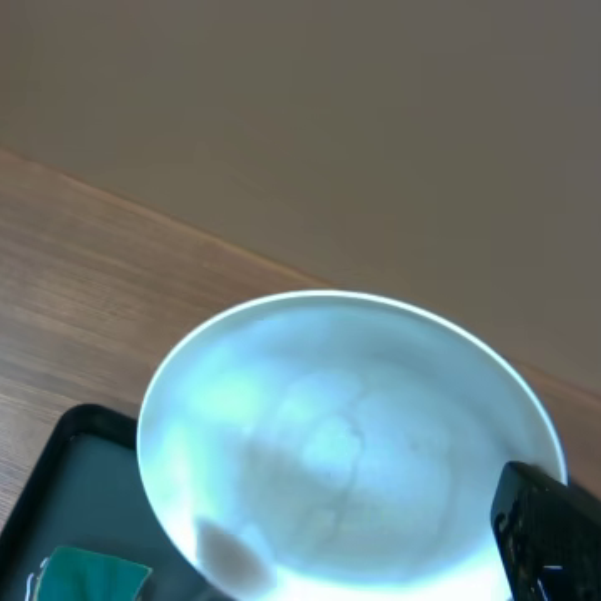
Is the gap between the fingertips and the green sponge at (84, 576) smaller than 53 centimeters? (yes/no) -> yes
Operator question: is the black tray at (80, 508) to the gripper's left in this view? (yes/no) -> yes
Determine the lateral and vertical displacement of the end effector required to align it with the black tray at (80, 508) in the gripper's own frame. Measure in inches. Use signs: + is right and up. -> (-4.2, -9.7)
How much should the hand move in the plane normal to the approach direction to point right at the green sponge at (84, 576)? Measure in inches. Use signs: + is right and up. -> (-3.6, -9.6)
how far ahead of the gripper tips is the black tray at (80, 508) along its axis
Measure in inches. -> 8.8
